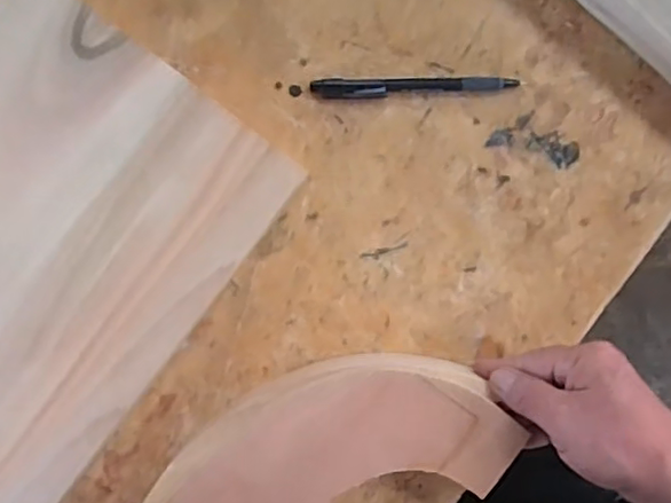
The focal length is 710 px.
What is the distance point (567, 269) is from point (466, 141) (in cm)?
11.4

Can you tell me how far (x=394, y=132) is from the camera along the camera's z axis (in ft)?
1.570

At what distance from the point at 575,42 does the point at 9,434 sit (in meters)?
0.436

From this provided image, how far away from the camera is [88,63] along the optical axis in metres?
0.425

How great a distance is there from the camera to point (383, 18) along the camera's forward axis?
47.5 cm

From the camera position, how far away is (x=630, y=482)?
36.2 centimetres

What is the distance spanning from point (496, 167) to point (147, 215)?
226 millimetres

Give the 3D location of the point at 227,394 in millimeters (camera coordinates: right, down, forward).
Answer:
(-70, 97, 488)

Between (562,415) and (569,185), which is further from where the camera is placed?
(569,185)

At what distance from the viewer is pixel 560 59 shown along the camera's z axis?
0.472 m

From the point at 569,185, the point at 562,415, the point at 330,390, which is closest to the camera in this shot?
the point at 562,415

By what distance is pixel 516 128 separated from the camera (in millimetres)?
478

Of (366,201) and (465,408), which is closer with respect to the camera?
(465,408)

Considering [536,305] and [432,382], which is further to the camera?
[536,305]

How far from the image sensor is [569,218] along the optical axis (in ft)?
1.570

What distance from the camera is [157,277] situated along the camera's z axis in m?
0.445

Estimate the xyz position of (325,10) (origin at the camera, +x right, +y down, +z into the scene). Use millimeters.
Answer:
(-4, -156, 476)

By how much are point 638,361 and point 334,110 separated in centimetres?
101.8

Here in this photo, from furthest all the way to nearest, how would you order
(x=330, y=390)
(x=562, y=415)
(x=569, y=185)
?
(x=569, y=185) → (x=330, y=390) → (x=562, y=415)

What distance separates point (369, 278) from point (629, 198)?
0.194m

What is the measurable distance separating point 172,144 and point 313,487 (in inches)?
8.68

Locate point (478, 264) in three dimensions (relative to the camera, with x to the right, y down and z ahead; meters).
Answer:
(0.100, 0.009, 0.483)

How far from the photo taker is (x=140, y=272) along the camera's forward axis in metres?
0.444
